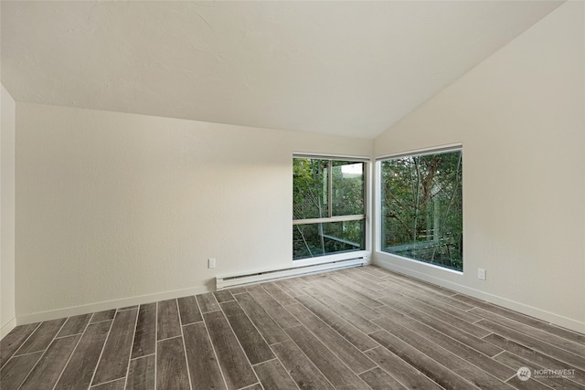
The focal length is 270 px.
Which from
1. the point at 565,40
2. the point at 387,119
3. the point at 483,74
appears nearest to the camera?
the point at 565,40

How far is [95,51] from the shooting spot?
217 centimetres

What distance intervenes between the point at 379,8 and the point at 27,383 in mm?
3676

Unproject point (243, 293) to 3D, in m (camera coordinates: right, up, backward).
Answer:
(-0.59, -1.20, -3.27)

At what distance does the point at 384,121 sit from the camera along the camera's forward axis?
13.1ft

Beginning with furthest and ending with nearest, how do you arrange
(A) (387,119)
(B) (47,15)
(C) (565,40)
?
(A) (387,119) → (C) (565,40) → (B) (47,15)

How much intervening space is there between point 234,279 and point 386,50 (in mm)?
3076

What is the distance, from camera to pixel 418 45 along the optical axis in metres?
2.60

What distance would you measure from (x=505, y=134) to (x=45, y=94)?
4539 mm

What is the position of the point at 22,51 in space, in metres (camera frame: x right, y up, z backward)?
(-2.08, 1.10, -2.07)

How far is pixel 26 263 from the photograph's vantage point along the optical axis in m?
2.55

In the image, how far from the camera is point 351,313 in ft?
8.90

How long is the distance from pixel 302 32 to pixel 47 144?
262 cm

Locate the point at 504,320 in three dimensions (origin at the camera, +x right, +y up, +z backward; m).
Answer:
(2.02, -1.20, -2.58)

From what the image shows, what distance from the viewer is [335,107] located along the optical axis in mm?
3445

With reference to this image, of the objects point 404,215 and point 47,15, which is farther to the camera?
point 404,215

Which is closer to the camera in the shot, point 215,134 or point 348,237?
point 215,134

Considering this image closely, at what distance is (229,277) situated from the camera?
11.2ft

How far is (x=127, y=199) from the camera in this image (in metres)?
2.93

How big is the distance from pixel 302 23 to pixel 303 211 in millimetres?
2497

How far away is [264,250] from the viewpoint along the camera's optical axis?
369 centimetres

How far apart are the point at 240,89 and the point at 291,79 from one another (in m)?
0.55

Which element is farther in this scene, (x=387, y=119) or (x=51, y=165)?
(x=387, y=119)
